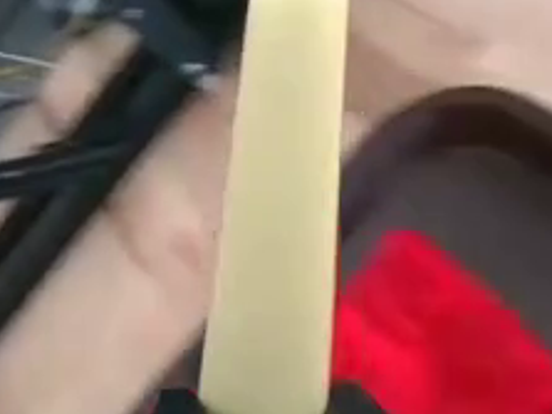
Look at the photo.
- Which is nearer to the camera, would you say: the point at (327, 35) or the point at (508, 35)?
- The point at (327, 35) is closer.
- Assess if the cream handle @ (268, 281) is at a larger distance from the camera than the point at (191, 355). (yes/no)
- No
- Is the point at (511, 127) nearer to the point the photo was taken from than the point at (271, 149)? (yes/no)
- No
